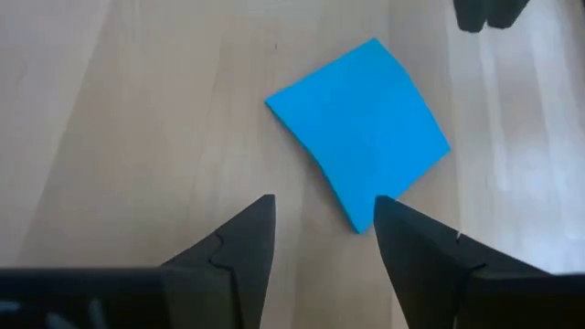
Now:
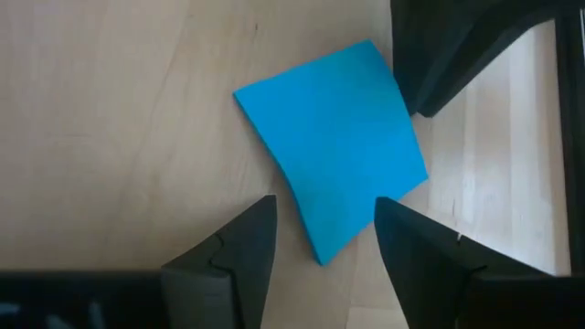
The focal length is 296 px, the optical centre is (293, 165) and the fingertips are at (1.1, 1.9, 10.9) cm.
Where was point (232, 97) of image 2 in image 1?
[264, 104]
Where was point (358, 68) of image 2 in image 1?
[368, 65]
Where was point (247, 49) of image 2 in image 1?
[270, 64]
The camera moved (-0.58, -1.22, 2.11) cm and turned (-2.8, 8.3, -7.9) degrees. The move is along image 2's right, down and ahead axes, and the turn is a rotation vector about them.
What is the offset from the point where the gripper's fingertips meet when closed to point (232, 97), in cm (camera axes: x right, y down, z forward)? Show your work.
Same point in image 1: (264, 104)
Lens distortion: small
Corrected for the turn = (264, 104) rotated by (2.8, -8.3, 7.9) degrees = (229, 81)
Disparity in y = 81 - 97 = -16 px
Pixels from centre = 81 - 165 = -84 px
Depth = (focal length * move down - pixels from centre * move ahead) / disparity = (296 * (-1.22) - (-84) * 2.11) / (-16) = (-361.12 - (-177.24)) / (-16) = -183.88 / (-16) = 11.5 cm
Right of the camera = (x - centre x) * depth / focal length = (232 - 293) * 11.5 / 296 = -2.4 cm
Down from the camera = (y - centre y) * depth / focal length = (97 - 165) * 11.5 / 296 = -2.6 cm
From the fingertips = (right, down, depth) - fingertips = (-2.4, -2.6, 11.5) - (1.1, 1.9, 10.9) = (-3.5, -4.5, 0.6) cm
Between the fingers? no
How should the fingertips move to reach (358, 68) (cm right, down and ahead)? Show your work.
Same point in image 1: (368, 65)
Lens distortion: small
Corrected for the turn = (368, 65) rotated by (2.8, -8.3, 7.9) degrees = (338, 60)
Disparity in x = 338 - 358 = -20 px
Pixels from centre = 338 - 293 = 45 px
Depth = (focal length * move right - pixels from centre * move ahead) / disparity = (296 * (-0.58) - 45 * 2.11) / (-20) = (-171.68 - 94.95) / (-20) = -266.63 / (-20) = 13.3 cm
Right of the camera = (x - centre x) * depth / focal length = (358 - 293) * 13.3 / 296 = 2.9 cm
Down from the camera = (y - centre y) * depth / focal length = (68 - 165) * 13.3 / 296 = -4.4 cm
From the fingertips = (right, down, depth) - fingertips = (2.9, -4.4, 13.3) - (1.1, 1.9, 10.9) = (1.8, -6.3, 2.4) cm
Between the fingers? no
